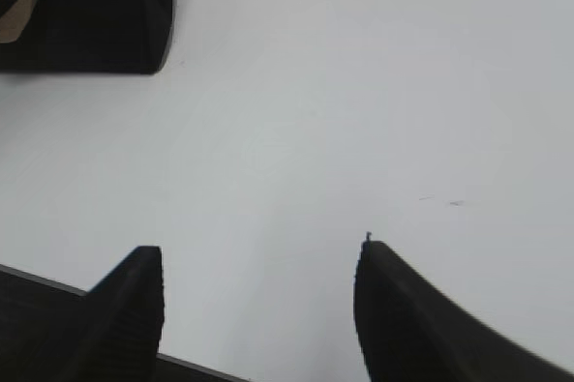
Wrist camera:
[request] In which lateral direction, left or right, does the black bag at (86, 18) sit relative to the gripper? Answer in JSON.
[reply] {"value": "left"}
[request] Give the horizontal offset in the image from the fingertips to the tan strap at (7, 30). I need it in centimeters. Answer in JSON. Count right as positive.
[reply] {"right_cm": -19.9}
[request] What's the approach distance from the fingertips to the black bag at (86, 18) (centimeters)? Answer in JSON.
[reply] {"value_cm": 32.7}
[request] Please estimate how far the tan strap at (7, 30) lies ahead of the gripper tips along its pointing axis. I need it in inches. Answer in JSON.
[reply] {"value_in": 12.1}
